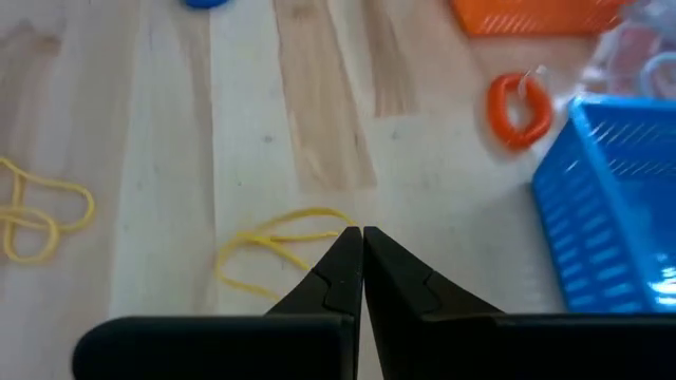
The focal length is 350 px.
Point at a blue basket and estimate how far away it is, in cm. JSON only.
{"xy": [604, 179], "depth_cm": 13.8}
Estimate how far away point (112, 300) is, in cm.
15.1
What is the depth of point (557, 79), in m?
0.247
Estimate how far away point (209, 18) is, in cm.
24.0
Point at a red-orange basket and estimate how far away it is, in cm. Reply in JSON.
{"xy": [487, 16], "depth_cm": 24.3}
